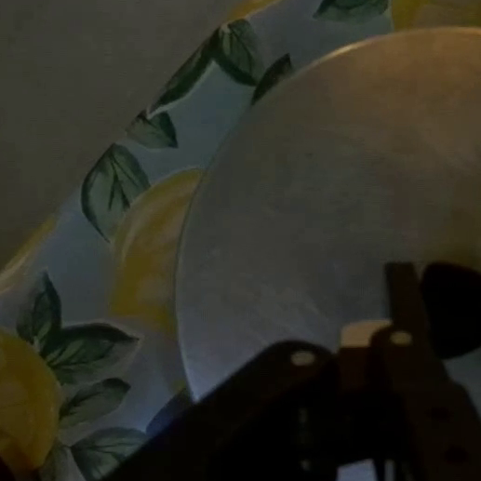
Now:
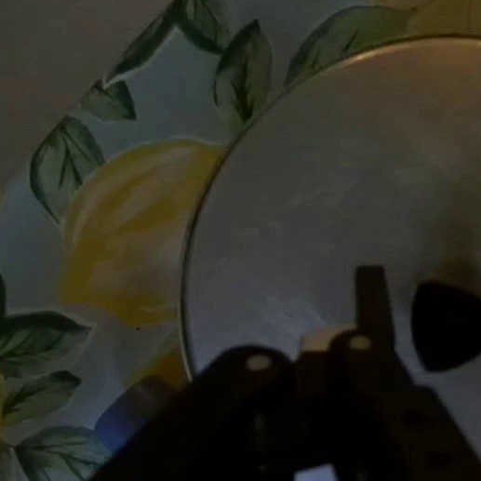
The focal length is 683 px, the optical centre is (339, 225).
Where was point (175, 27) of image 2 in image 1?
[212, 61]
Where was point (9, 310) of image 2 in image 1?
[65, 322]
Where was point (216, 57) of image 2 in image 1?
[251, 88]
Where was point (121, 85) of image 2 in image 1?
[164, 115]
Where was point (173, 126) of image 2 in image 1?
[212, 152]
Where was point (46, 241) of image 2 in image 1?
[97, 259]
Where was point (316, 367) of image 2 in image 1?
on the gripper
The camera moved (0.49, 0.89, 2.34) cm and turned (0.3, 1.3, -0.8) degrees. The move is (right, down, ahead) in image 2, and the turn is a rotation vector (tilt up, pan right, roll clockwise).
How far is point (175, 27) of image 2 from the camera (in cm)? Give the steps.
Match in image 1: (212, 61)
Lens distortion: small
Corrected for the turn = (212, 61) rotated by (-0.3, -1.3, 0.8) degrees = (198, 62)
Disparity in y = 62 - 27 = 35 px
Pixels from centre = 62 - 225 = -163 px
Depth = (focal length * move down - pixels from centre * move ahead) / disparity = (683 * 0.89 - (-163) * 2.34) / 35 = (607.87 - (-381.42)) / 35 = 989.29 / 35 = 28.3 cm
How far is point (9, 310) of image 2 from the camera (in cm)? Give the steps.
Match in image 1: (65, 322)
Lens distortion: small
Corrected for the turn = (65, 322) rotated by (-0.3, -1.3, 0.8) degrees = (45, 323)
Disparity in x = 45 - 9 = 36 px
Pixels from centre = 45 - 339 = -294 px
Depth = (focal length * move right - pixels from centre * move ahead) / disparity = (683 * 0.49 - (-294) * 2.34) / 36 = (334.67 - (-687.96)) / 36 = 1022.63 / 36 = 28.4 cm
